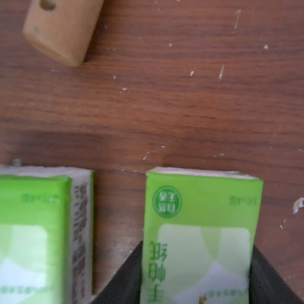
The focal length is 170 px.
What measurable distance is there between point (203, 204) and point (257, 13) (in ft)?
0.34

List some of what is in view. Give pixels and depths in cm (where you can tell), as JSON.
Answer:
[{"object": "placed green packet", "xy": [200, 200]}, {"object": "rake handle", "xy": [60, 29], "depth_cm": 8.5}, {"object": "neighbour green packet", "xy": [5, 231], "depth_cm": 7.6}]

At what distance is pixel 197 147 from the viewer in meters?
0.09

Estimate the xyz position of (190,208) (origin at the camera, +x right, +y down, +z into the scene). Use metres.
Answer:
(0.016, 0.021, 0.068)

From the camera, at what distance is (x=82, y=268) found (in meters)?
0.09

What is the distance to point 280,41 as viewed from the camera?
0.09 m

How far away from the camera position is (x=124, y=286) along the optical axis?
0.221 feet

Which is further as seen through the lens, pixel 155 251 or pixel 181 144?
pixel 181 144

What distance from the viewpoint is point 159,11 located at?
0.10m

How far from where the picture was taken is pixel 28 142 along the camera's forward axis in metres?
0.11

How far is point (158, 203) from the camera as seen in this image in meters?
0.07

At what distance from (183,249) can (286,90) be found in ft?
0.32

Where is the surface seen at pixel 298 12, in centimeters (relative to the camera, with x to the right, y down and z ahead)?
(8.5, -7.5, 8.4)

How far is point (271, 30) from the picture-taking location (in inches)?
3.41

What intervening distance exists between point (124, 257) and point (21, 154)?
3.01 inches

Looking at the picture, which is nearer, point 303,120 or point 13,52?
point 303,120

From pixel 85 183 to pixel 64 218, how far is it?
19 millimetres
